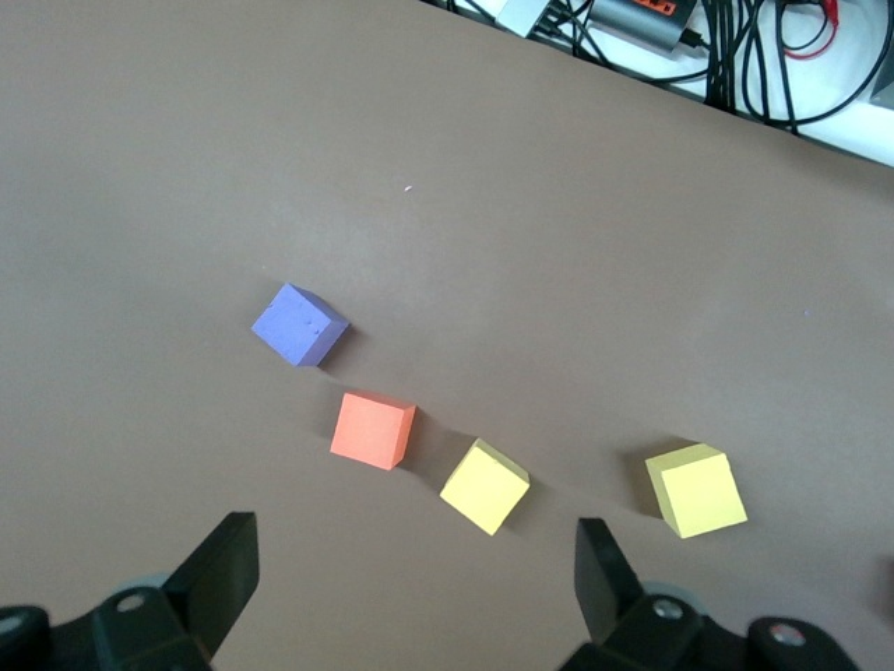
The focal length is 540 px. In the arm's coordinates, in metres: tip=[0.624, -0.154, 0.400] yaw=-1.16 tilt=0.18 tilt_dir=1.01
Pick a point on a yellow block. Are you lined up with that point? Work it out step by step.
Yellow block: at (489, 482)
Spot straight below the gripper: (482, 423)
Gap right in the picture ≈ 0.009 m
Gap up in the picture ≈ -0.050 m
Picture right, in the arm's axes = (cos(yaw), sin(yaw)) = (cos(-1.16), sin(-1.16)) = (0.399, -0.917)
Picture up, in the arm's axes = (-sin(yaw), cos(yaw)) = (0.917, 0.399)
Move = gap right * picture right + gap up * picture up = 0.009 * (0.399, -0.917) + (-0.050) * (0.917, 0.399) = (-0.042, -0.028) m
Target = tip + move = (0.624, -0.154) + (-0.042, -0.028) = (0.582, -0.182) m
Length of the move = sqrt((-0.042)^2 + (-0.028)^2) = 0.050 m
Lined up (within 0.02 m)? 0.050 >= 0.02, so no
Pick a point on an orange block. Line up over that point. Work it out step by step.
Orange block: at (370, 436)
Spot straight below the gripper: (482, 423)
Gap right in the picture ≈ -0.103 m
Gap up in the picture ≈ -0.006 m
Picture right, in the arm's axes = (cos(yaw), sin(yaw)) = (cos(-1.16), sin(-1.16)) = (0.399, -0.917)
Picture up, in the arm's axes = (-sin(yaw), cos(yaw)) = (0.917, 0.399)
Move = gap right * picture right + gap up * picture up = -0.103 * (0.399, -0.917) + (-0.006) * (0.917, 0.399) = (-0.047, 0.092) m
Target = tip + move = (0.624, -0.154) + (-0.047, 0.092) = (0.577, -0.062) m
Length of the move = sqrt((-0.047)^2 + 0.092^2) = 0.103 m
Lined up already (within 0.02 m)? 0.103 >= 0.02, so no
